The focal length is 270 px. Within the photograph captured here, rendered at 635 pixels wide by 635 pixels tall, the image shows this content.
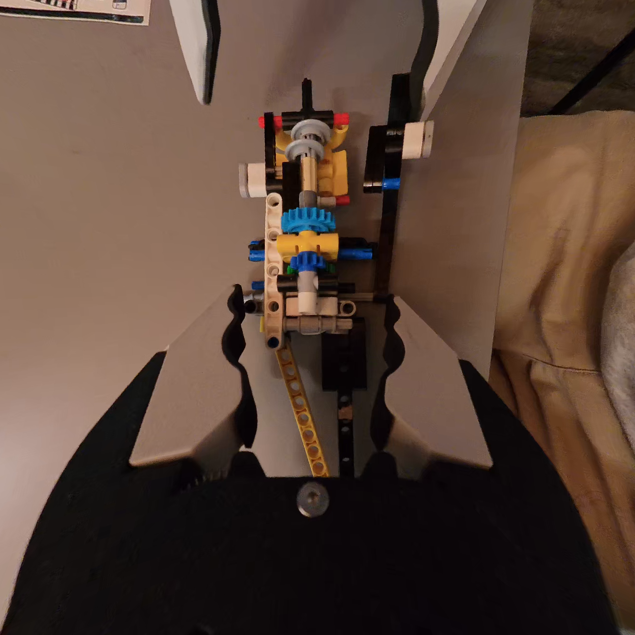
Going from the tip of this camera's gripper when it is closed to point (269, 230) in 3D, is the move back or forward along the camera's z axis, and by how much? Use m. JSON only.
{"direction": "back", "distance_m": 0.035}

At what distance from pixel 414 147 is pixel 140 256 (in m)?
0.160

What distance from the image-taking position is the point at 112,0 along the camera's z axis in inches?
6.58

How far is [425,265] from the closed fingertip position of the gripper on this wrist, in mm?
66

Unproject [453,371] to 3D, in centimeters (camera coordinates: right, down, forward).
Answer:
(4.3, 1.7, 8.4)

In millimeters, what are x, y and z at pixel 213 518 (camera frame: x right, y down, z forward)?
(-19, 36, 48)

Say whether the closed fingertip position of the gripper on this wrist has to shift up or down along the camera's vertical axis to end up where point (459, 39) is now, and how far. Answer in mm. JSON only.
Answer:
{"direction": "up", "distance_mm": 89}

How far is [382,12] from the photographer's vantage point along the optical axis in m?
0.164

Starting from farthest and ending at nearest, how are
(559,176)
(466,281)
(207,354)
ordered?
1. (559,176)
2. (466,281)
3. (207,354)

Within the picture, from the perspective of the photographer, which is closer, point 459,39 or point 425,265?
point 459,39

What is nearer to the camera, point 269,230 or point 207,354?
point 207,354

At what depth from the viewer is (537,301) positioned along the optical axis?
0.665ft

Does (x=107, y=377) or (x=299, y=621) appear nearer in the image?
(x=299, y=621)

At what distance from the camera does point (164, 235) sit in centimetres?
16.1

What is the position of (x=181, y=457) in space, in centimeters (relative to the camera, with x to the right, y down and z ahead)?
(-3.1, 3.2, 6.1)

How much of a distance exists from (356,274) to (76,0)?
9.70 inches

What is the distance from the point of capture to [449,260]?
157mm

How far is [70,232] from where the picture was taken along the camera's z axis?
162 millimetres

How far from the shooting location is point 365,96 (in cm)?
16.2

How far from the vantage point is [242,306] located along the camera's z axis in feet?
0.417

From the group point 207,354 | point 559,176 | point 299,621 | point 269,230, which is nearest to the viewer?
point 299,621

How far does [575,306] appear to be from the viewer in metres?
0.185

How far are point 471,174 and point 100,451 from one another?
0.680 feet

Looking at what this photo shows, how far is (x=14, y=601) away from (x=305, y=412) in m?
0.098

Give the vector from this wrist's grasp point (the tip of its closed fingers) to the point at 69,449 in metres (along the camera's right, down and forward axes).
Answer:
(-0.145, 0.092, 0.003)

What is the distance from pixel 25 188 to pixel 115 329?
0.343 ft

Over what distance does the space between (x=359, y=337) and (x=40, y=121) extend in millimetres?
235
